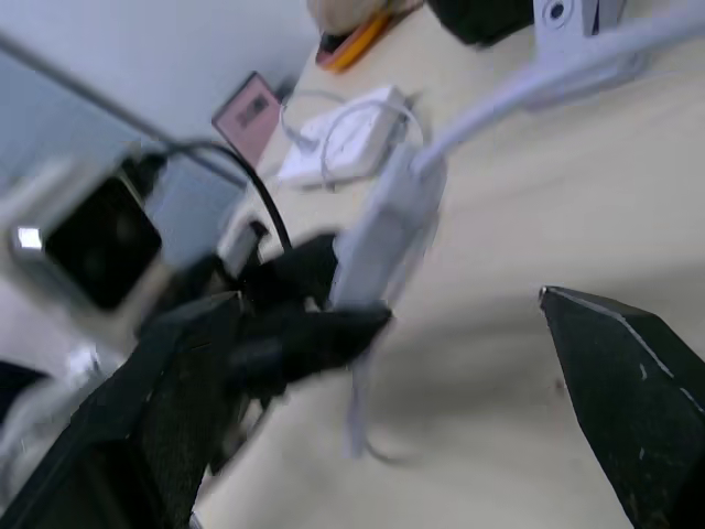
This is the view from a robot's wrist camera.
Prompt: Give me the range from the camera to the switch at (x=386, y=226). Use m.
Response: Roughly 0.121 m from the viewpoint.

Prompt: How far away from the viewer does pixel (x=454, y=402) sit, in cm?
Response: 21.3 cm, roughly.

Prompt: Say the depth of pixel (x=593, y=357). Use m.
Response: 0.080 m.

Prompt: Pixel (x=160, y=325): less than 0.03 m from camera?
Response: no

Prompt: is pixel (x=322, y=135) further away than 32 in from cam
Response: no

